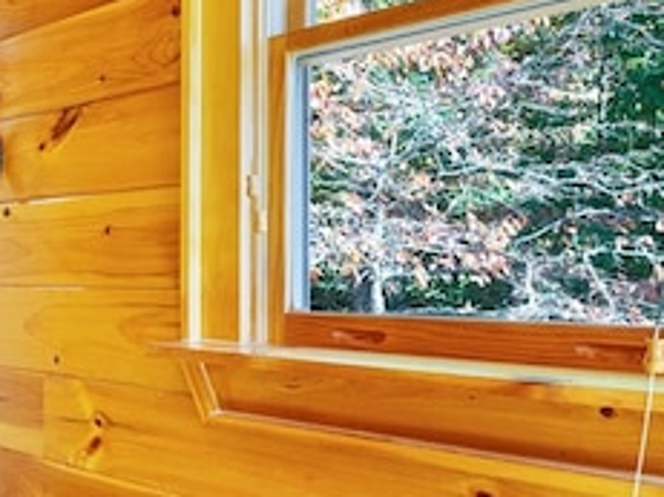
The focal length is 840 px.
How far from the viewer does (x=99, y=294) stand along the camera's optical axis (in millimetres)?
1420

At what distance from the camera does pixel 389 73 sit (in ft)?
3.85

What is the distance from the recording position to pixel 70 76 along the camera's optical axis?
1.49 meters

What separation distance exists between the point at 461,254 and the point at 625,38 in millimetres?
299

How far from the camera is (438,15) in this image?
1109mm

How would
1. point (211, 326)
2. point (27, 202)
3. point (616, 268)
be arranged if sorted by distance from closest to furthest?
point (616, 268) < point (211, 326) < point (27, 202)

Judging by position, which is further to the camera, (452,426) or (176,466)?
(176,466)

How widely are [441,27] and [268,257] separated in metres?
0.39

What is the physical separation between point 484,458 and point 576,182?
0.33 metres

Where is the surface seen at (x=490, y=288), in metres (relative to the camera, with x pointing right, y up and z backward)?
(0.19, -0.05, -1.07)

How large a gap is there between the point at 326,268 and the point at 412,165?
0.19m

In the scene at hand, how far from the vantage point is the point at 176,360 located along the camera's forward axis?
128 centimetres

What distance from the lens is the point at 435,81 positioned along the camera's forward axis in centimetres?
113

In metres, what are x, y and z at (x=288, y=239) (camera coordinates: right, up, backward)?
(-0.07, 0.01, -1.23)

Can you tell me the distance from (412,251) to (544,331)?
0.21 metres

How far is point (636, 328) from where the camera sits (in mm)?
965

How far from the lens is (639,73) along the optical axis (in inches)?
39.3

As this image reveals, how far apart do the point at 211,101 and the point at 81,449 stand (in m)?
0.66

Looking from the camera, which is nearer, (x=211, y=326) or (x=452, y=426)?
(x=452, y=426)

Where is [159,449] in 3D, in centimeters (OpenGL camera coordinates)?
(-28, -33, -131)

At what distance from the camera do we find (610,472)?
89 centimetres

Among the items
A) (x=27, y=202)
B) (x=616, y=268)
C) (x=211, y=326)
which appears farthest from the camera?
(x=27, y=202)
